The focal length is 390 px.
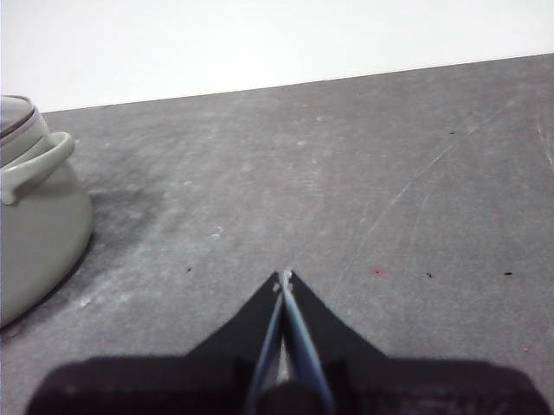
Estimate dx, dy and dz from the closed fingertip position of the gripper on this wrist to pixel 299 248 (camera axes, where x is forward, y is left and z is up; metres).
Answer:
(0.201, -0.013, -0.010)

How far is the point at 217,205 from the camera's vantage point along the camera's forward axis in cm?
41.9

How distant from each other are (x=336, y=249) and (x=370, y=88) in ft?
1.361

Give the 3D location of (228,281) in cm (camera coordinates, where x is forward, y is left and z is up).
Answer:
(31.6, 4.5, -6.1)

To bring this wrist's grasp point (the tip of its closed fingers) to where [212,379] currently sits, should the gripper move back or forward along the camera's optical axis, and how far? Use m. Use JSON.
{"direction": "back", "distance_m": 0.080}

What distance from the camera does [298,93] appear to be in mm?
696

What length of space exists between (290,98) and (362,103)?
0.139 meters

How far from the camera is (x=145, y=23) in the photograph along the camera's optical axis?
730 mm

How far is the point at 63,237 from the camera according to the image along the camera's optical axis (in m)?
0.323

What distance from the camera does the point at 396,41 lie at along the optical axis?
0.683 metres

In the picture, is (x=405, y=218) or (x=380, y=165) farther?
(x=380, y=165)

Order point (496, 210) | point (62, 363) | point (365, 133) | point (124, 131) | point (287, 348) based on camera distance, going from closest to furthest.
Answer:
point (287, 348), point (62, 363), point (496, 210), point (365, 133), point (124, 131)

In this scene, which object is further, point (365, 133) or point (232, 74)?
point (232, 74)

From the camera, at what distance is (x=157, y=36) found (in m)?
0.742

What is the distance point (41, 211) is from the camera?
0.985ft

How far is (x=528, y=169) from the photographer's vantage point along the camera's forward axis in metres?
0.378

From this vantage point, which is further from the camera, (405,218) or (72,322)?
(405,218)

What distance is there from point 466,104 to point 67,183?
0.489m

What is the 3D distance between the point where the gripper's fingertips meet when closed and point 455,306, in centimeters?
17.4

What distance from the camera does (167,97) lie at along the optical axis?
81.3cm

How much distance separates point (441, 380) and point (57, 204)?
33.4cm

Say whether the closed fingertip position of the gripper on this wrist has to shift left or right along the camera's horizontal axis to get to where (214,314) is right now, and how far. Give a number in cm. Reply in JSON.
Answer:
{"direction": "left", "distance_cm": 5.1}

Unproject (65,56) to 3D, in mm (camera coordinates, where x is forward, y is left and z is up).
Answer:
(792, 442, 303)

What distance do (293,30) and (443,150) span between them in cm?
39.8

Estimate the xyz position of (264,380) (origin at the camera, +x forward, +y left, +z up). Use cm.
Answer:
(9.1, 0.5, -4.1)

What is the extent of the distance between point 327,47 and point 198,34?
24.0 cm

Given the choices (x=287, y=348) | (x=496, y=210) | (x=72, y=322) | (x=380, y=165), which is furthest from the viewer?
(x=380, y=165)
